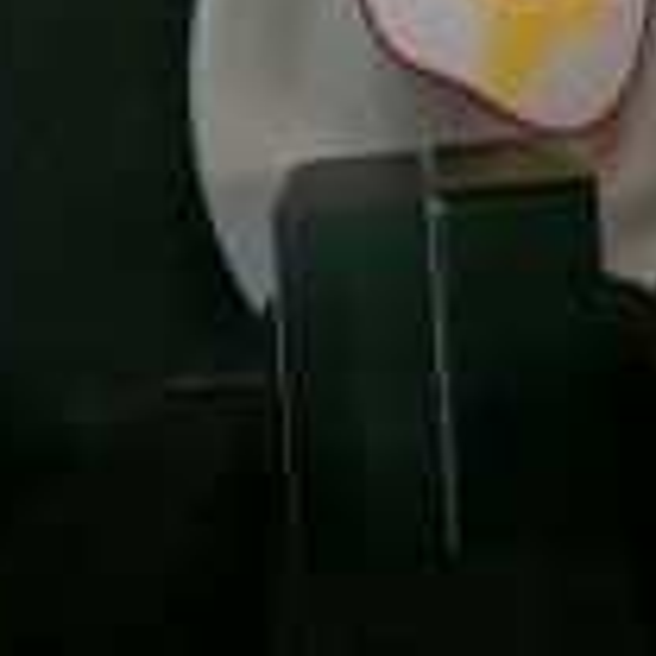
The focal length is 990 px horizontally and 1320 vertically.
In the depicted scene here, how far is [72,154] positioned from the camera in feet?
0.550

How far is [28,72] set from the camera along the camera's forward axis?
16.4 cm

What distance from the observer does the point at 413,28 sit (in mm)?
129

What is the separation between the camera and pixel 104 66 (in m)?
0.165

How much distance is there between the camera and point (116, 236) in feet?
0.563

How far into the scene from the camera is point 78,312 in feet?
0.570

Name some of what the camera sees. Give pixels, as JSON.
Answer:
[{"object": "small plate", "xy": [287, 22]}]

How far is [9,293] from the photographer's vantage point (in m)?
0.172

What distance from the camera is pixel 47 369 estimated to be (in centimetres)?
17.5
